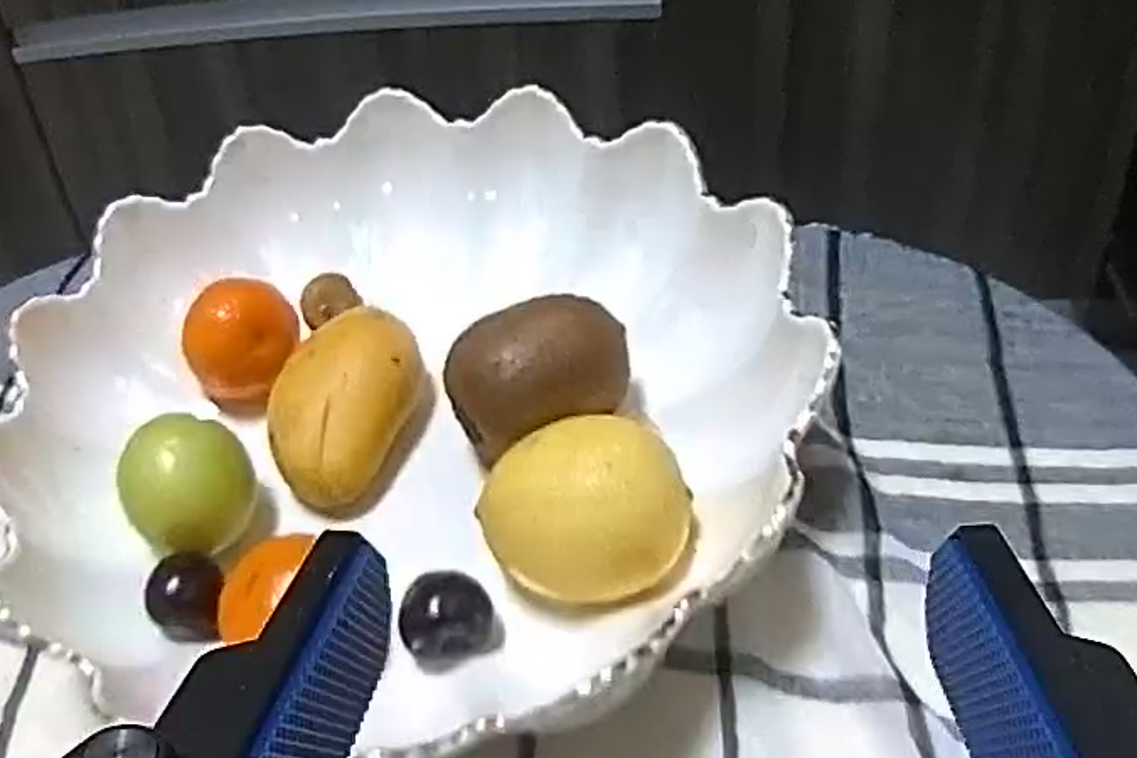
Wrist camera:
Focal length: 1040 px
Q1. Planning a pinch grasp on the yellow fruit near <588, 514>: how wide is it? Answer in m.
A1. It's about 0.059 m across.

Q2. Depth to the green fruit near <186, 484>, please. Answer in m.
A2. I'd estimate 0.296 m.

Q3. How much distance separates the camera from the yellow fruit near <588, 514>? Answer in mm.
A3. The camera is 280 mm from the yellow fruit near <588, 514>.

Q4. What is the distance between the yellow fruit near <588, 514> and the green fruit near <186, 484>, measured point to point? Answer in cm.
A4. The distance is about 12.9 cm.

